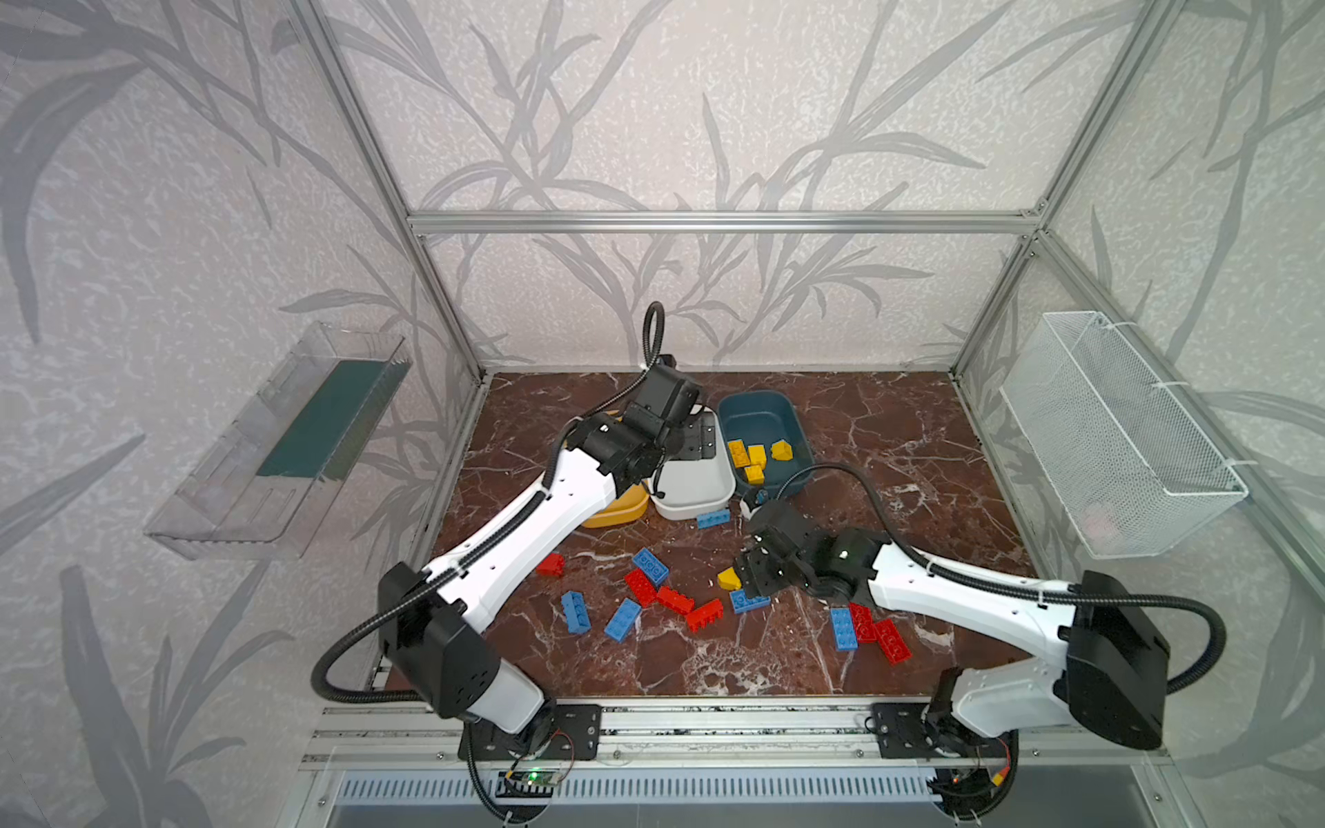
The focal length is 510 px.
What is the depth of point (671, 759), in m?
0.74
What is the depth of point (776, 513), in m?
0.63
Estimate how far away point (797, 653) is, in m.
0.83
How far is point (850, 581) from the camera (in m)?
0.56
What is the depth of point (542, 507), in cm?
47.8
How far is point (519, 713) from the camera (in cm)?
61.4
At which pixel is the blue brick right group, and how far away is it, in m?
(843, 626), 0.839 m
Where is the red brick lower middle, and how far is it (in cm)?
(704, 617), 83.9 cm
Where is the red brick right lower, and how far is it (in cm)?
(894, 647), 81.3 cm
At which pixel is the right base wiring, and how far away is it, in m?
(977, 789), 0.717 m
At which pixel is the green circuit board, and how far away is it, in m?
(537, 782), 0.712 m
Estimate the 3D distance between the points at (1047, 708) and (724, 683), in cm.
44.3
